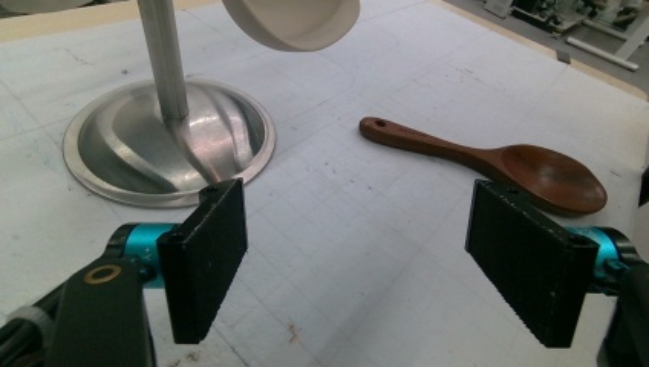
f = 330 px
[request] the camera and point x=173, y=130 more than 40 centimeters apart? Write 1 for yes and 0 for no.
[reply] 0
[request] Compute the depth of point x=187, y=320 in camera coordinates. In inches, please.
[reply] Depth: 2.8 inches.
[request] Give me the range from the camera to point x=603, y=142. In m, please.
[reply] Approximately 0.365 meters.
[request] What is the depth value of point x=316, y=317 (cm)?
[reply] About 18.2 centimeters.
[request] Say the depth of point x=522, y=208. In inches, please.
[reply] Roughly 3.3 inches from the viewpoint.
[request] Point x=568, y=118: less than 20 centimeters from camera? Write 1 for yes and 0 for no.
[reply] 0
